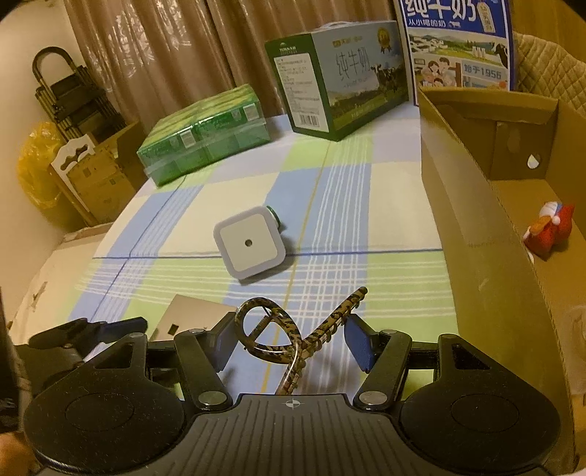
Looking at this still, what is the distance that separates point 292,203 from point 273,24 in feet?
4.218

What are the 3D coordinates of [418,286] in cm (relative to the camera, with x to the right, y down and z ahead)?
(11.4, 3.0, 23.0)

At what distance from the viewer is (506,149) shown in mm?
249

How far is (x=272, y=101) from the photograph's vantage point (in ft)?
4.327

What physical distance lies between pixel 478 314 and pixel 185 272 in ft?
1.024

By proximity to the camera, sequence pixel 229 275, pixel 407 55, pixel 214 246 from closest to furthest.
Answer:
pixel 229 275
pixel 214 246
pixel 407 55

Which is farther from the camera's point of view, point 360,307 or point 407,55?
point 407,55

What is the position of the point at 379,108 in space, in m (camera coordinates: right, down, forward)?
(0.174, -0.293, 0.479)

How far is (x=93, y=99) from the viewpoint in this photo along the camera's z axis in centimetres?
129.0

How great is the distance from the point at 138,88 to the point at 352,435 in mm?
1938

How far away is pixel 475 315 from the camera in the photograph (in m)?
0.144

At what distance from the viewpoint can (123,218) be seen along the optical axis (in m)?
0.486

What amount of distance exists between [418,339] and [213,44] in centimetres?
155.2

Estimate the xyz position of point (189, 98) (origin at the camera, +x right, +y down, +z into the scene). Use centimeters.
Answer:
(-62.6, -93.4, 137.6)

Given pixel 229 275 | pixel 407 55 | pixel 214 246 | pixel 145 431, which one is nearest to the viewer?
pixel 145 431

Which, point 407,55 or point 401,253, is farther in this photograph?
point 407,55

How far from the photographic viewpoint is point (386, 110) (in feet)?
1.625

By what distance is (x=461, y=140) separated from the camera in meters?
0.263

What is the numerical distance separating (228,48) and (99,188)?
3.036 ft

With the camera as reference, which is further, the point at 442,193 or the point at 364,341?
the point at 442,193

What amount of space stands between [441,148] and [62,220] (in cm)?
179.0

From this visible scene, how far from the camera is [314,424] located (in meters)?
0.049

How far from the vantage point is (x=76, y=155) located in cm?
107.6
